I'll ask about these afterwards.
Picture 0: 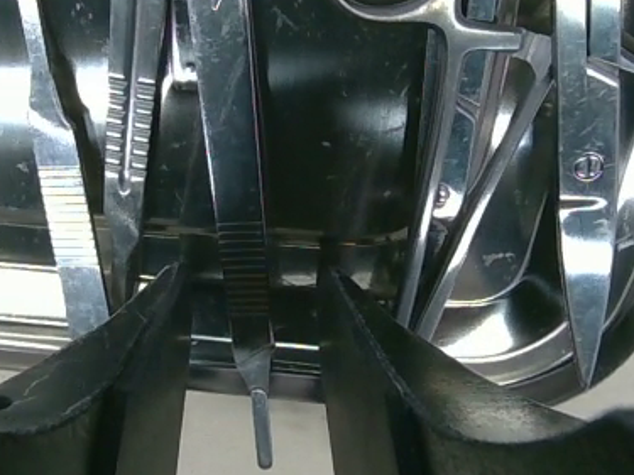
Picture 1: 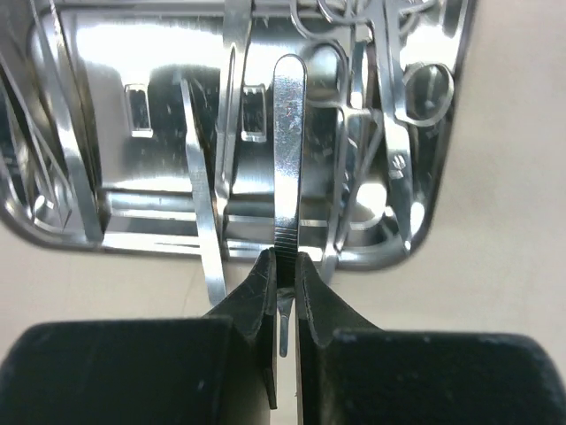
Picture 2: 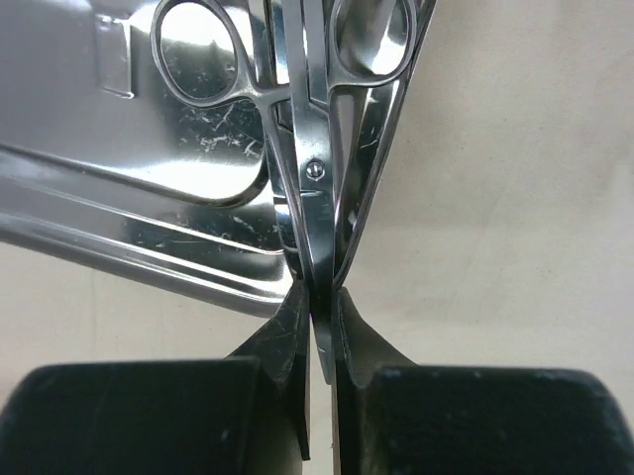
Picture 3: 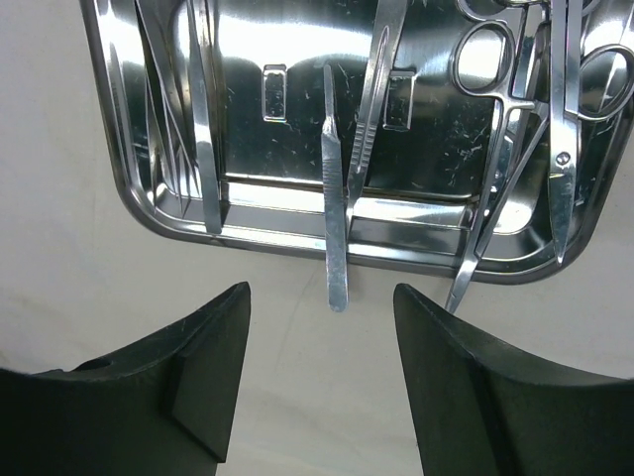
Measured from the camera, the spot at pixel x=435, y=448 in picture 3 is 3.7 in away.
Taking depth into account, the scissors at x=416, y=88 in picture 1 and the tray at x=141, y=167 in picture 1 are 5.6 in apart.
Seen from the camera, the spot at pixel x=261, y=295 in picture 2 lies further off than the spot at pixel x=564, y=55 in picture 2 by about 1.4 in.
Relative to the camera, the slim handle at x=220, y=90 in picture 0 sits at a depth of 4.8 in.
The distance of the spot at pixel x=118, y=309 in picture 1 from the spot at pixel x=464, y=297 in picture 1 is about 8.7 in.
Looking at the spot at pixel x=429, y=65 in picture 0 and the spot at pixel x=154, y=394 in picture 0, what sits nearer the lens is the spot at pixel x=154, y=394 in picture 0.
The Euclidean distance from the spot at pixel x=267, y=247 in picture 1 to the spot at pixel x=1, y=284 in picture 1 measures 7.4 in.
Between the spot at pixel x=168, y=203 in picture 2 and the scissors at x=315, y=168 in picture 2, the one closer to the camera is the scissors at x=315, y=168 in picture 2.
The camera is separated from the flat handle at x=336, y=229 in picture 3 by 7.9 in.
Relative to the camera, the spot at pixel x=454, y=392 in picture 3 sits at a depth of 3.2 in.
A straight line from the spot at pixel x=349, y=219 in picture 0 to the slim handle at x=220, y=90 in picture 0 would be 1.5 in long.
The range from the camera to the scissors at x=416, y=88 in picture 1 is 6.1 in.
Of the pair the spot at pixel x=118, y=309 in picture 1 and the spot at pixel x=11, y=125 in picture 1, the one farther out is the spot at pixel x=118, y=309 in picture 1.
